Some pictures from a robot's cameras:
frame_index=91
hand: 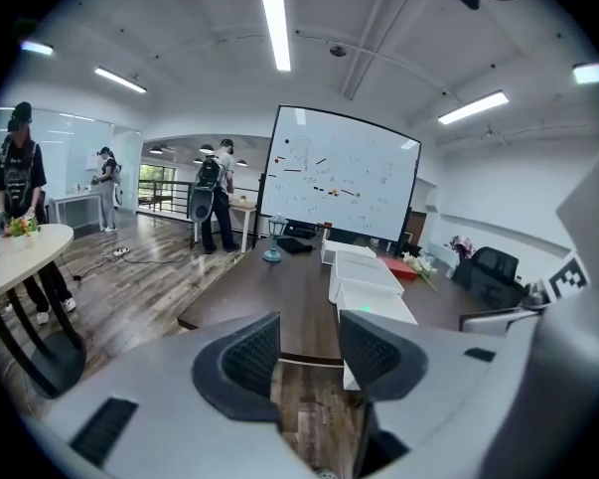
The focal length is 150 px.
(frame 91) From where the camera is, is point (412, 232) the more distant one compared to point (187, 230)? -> Yes.
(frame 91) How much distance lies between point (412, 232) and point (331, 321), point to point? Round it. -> 4.3 meters.
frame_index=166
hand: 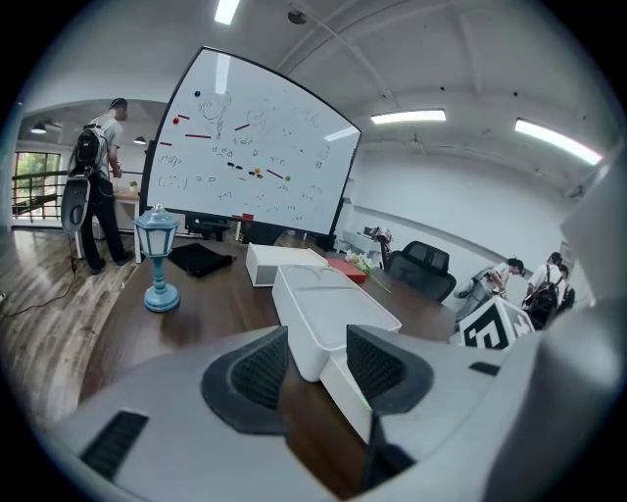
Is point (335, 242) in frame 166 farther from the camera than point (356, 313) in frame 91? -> Yes.
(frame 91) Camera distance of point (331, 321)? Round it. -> 0.3 meters.
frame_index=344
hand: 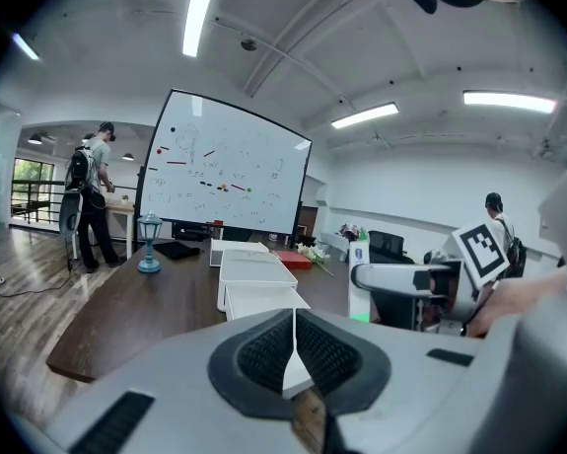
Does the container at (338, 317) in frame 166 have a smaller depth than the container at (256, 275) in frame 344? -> Yes.
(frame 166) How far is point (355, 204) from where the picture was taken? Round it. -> 3.9 meters.
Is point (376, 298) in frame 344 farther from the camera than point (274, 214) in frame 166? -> No.
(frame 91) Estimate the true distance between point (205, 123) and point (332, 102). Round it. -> 2.9 meters.
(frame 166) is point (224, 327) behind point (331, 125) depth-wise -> No.
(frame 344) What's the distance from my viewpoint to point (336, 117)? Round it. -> 2.7 meters.
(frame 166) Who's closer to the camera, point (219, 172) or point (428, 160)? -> Point (219, 172).
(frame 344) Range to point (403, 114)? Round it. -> 1.9 meters.
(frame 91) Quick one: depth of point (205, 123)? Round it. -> 2.7 meters.
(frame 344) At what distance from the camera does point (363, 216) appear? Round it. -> 3.3 meters.
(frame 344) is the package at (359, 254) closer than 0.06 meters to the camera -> No.
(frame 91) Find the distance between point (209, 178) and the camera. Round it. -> 1.6 meters.
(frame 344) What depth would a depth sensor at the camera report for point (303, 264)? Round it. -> 0.7 meters.
